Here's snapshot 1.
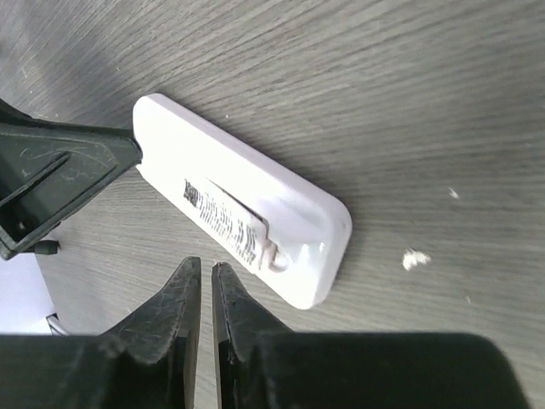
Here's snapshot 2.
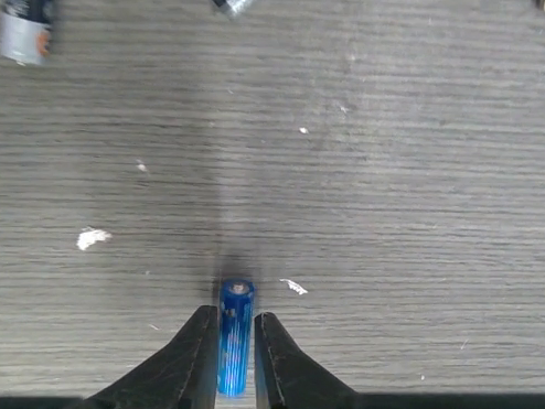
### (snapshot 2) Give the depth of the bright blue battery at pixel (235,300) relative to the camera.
The depth is 14.7 centimeters.

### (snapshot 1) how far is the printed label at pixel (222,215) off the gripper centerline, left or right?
About 0.7 centimeters right, I think.

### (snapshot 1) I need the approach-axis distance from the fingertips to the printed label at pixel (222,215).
3.2 centimeters more.

